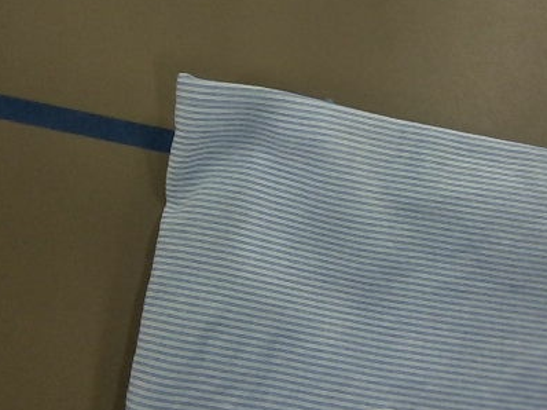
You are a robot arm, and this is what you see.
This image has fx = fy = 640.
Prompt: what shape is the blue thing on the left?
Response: it's a long, narrow straight strip.

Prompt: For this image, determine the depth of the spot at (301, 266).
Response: ~24.4 centimetres

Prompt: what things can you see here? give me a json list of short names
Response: ["striped cloth", "dark blue strip", "brown surface"]

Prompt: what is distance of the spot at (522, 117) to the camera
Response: ~27.7 centimetres

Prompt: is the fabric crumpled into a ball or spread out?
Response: it's spread out mostly flat, with a few soft wrinkles.

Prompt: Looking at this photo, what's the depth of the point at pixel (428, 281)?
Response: ~25.0 centimetres

